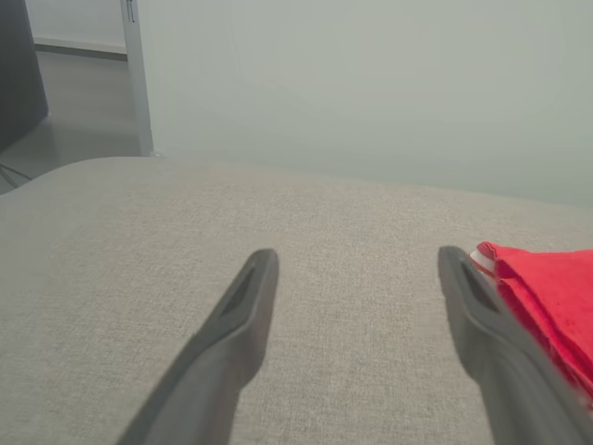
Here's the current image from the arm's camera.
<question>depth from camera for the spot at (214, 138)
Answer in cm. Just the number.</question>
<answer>76.8</answer>
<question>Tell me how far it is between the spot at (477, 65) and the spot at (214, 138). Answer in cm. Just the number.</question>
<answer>47.8</answer>
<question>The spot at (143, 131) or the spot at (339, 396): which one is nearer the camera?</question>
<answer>spot at (339, 396)</answer>
